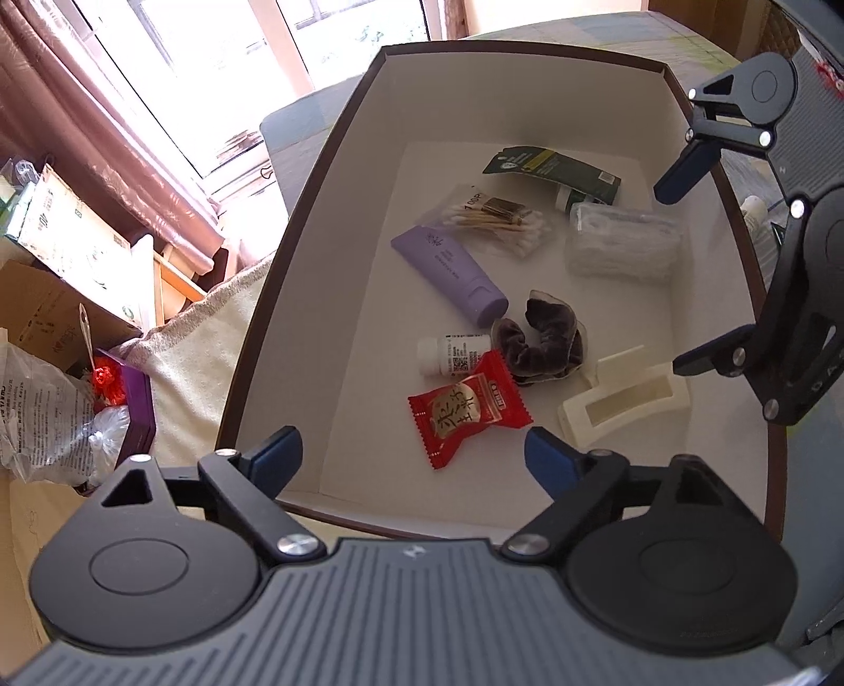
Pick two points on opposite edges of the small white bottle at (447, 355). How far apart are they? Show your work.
True size ≈ 4.1 cm
Edge pixels: (417, 356), (482, 354)
Size in pixels = √((482 − 417)² + (356 − 354)²) = 65 px
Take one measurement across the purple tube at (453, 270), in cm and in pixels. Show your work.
True size ≈ 3.5 cm
Edge pixels: (437, 288), (469, 254)
Size in pixels = √((469 − 437)² + (288 − 254)²) = 47 px
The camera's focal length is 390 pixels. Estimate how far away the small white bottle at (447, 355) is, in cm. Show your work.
Distance = focal length × true size / size in pixels = 390 × 4.1 / 65 = 24.6 cm
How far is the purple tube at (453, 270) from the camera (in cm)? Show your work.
Distance = focal length × true size / size in pixels = 390 × 3.5 / 47 = 29.0 cm
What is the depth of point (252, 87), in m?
1.388
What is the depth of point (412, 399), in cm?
25.8
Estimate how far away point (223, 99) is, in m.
1.368
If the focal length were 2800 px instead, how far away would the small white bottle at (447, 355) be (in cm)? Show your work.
Distance = focal length × true size / size in pixels = 2800 × 4.1 / 65 = 176.6 cm
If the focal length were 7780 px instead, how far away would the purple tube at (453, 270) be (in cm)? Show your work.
Distance = focal length × true size / size in pixels = 7780 × 3.5 / 47 = 579.4 cm
